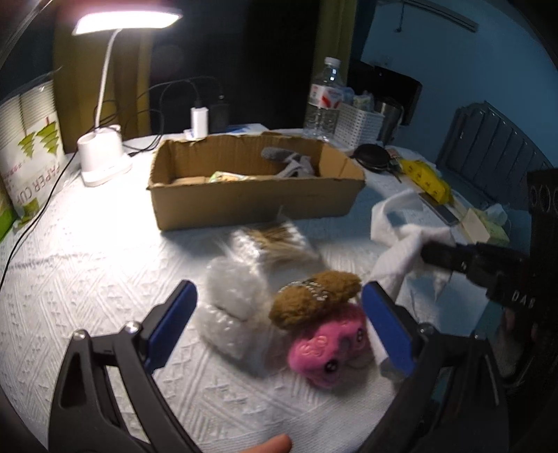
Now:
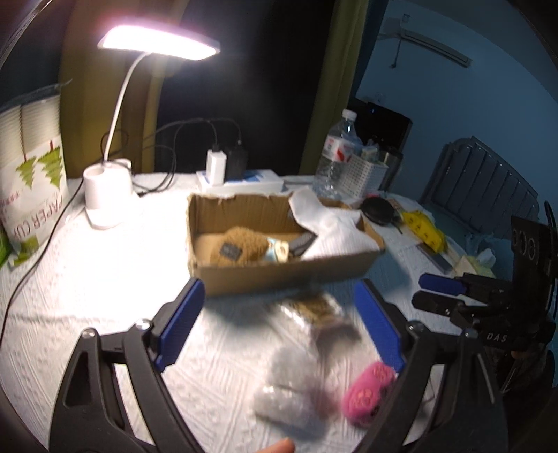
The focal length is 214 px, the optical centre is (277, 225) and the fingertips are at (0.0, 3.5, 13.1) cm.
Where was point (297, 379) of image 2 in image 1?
[232, 299]
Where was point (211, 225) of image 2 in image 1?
[186, 169]
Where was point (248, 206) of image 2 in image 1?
[220, 147]
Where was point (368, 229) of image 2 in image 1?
[347, 164]
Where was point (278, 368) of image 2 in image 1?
[213, 284]
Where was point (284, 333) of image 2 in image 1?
[233, 258]
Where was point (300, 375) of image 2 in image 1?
[237, 295]
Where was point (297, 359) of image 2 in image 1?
[234, 275]
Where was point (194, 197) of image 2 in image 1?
[167, 142]
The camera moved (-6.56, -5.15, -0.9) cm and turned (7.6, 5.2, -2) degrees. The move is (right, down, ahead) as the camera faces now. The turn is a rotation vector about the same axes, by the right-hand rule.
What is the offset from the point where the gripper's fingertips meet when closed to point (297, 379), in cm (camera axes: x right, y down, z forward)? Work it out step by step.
Same point in image 1: (232, 299)
Lens distortion: too large to triangulate
Estimated depth ≈ 13.5 cm
Right of the camera ≈ 1.6 cm
Down from the camera ≈ 12.1 cm
Offset = (right, down, depth) − fingertips = (1.6, 12.1, 13.5) − (0.0, 3.5, 13.1) = (1.6, 8.6, 0.4) cm
Is that point where the fingertips would close? no
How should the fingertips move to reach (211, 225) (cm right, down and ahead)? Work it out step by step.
Same point in image 1: (186, 169)
Lens distortion: too large to triangulate
Estimated depth ≈ 29.9 cm
Right of the camera ≈ -9.4 cm
Down from the camera ≈ 0.0 cm
Offset = (right, down, depth) − fingertips = (-9.4, 0.0, 29.9) − (0.0, 3.5, 13.1) = (-9.4, -3.5, 16.8) cm
Is that point where the fingertips would close? no
